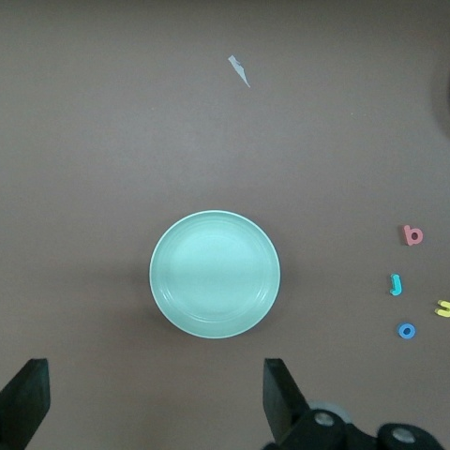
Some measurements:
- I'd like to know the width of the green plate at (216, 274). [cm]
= 19.5
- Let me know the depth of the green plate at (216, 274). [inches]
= 22.4
